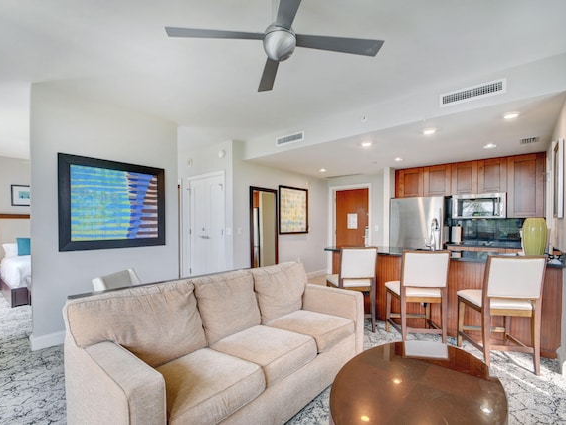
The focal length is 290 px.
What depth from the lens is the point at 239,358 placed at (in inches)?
65.3

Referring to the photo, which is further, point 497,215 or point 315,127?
point 497,215

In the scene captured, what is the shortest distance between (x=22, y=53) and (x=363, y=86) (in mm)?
2920

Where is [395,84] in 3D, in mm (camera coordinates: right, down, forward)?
(1079, -1237, 2870)

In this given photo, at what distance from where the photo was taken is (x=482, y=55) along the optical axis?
2399mm

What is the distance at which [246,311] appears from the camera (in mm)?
2162

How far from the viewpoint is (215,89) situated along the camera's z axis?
115 inches

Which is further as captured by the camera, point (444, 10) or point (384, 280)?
point (384, 280)

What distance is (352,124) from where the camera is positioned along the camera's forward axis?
3583 mm

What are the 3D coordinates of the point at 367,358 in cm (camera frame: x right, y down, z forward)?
(48, 84, 170)

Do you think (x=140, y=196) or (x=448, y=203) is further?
(x=448, y=203)

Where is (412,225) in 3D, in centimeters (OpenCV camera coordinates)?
(231, 23, 535)

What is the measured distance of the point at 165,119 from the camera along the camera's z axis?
3759 millimetres

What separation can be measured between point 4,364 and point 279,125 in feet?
12.5

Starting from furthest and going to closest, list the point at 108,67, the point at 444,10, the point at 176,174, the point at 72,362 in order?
the point at 176,174, the point at 108,67, the point at 444,10, the point at 72,362

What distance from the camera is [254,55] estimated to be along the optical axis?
7.71 feet

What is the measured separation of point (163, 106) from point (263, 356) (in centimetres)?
293

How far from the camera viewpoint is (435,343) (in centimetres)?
199

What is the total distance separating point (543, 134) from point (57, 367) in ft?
18.2

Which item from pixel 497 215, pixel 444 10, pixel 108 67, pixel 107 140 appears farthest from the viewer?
pixel 497 215

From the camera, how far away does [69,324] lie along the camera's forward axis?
1.42 m

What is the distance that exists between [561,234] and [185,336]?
11.1ft

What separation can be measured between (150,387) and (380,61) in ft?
8.87
